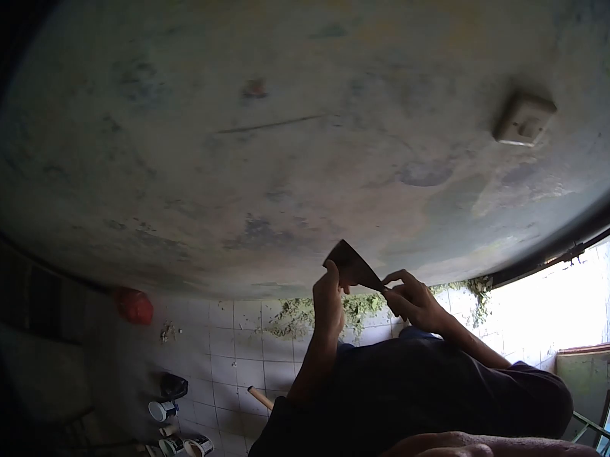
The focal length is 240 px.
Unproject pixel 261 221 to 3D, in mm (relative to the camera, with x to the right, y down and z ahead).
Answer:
(-83, -14, 445)

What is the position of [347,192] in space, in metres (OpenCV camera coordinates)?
(0.064, -0.056, 0.356)

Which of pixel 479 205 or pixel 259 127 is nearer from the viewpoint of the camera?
pixel 259 127

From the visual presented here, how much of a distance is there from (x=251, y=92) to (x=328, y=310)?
1.164 feet

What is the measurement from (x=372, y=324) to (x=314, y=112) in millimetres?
1444

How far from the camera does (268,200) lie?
374 millimetres

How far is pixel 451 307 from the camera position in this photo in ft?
4.250

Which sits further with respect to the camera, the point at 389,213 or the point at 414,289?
the point at 389,213

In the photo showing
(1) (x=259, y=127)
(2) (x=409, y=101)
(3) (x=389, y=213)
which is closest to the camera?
(2) (x=409, y=101)

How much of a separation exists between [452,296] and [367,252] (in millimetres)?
1130

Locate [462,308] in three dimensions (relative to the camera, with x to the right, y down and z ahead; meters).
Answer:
(1.064, 0.559, 1.275)

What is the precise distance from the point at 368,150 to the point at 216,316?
1.668 metres

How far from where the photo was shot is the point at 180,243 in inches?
21.93

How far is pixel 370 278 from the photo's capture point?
39.9 cm

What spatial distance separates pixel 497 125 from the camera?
18.9 cm

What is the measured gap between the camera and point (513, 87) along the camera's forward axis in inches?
5.22

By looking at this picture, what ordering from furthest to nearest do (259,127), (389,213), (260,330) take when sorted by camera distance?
1. (260,330)
2. (389,213)
3. (259,127)

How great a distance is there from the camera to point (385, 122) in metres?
0.221

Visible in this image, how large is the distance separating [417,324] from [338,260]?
0.597 feet

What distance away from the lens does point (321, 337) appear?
39.7cm

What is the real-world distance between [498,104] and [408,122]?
0.112 meters

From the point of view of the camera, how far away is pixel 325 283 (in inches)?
16.55
